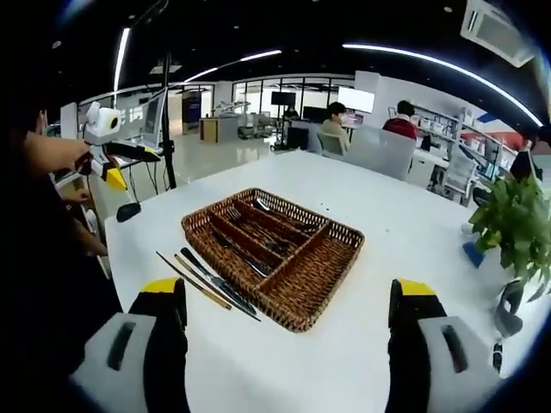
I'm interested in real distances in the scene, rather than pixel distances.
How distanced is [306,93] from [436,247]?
6319 millimetres

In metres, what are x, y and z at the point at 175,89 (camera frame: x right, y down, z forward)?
(-3.951, -3.985, 4.700)

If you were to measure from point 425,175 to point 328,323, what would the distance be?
112.16 inches

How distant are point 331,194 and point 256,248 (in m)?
0.412

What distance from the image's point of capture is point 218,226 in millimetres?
426

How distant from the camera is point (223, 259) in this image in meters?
0.347

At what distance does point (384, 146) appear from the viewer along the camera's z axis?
3.414ft

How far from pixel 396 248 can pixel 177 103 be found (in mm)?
7152

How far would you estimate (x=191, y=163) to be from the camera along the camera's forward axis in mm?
3429

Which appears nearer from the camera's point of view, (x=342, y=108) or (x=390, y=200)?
(x=390, y=200)

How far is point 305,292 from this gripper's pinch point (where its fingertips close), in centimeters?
20.0

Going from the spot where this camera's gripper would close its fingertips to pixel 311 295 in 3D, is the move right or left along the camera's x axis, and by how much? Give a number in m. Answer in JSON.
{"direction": "right", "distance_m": 0.034}

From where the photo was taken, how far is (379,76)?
13.590 feet

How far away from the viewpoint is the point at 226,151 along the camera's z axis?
428.6 centimetres

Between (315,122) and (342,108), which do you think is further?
(315,122)

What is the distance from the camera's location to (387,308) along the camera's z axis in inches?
10.21

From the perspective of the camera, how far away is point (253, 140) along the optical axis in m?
5.451

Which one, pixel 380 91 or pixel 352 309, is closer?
pixel 352 309

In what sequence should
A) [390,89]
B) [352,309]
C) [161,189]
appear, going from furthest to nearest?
1. [390,89]
2. [161,189]
3. [352,309]

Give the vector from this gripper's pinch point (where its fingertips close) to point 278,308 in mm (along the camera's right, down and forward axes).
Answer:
(-21, 94, 94)

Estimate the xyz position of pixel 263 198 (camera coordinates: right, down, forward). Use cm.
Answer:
(-6.7, -0.9, 53.6)

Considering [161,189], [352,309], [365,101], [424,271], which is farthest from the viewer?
[365,101]

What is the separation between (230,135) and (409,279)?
5.457 metres

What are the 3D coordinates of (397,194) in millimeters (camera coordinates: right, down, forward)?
(514, -34, 727)

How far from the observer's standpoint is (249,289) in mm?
253

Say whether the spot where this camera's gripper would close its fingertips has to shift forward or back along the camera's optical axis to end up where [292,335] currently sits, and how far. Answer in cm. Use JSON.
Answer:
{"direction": "forward", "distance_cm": 9.8}

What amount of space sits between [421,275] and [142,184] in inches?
138.53
